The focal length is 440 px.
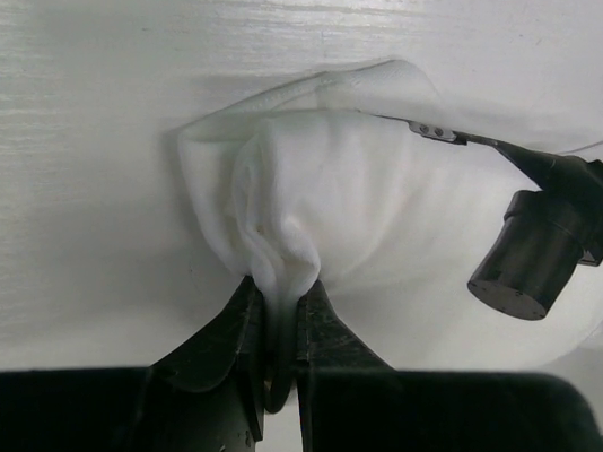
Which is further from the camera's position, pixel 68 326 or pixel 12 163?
pixel 68 326

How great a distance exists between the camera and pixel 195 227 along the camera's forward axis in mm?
147

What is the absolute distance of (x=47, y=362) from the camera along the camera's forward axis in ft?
0.478

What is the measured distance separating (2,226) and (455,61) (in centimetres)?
15.7

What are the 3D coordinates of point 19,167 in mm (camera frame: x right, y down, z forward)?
(-78, -16, 121)

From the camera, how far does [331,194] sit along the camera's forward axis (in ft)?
0.497

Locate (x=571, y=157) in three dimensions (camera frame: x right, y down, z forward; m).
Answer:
(0.104, -0.026, 0.169)

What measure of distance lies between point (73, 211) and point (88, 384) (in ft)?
0.369

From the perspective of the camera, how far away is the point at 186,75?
0.128 metres

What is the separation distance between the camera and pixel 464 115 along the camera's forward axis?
17.0 cm

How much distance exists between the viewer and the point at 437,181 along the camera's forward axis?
16.9cm

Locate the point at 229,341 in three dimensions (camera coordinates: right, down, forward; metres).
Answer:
(-0.015, 0.024, 0.090)

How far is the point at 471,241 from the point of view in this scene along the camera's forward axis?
0.186m

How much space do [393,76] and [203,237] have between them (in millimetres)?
85

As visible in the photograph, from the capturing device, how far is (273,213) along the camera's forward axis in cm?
14.3

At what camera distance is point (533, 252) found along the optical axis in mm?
141

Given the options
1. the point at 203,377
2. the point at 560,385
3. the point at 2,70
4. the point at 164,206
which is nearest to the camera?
the point at 560,385

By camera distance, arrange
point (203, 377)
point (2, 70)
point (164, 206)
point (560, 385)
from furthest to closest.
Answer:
1. point (164, 206)
2. point (2, 70)
3. point (203, 377)
4. point (560, 385)

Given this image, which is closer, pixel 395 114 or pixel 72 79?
pixel 72 79

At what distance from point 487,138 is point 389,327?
0.091 metres

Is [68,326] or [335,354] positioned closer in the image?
[335,354]

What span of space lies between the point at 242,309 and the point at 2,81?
0.084 metres

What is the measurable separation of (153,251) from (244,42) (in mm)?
71
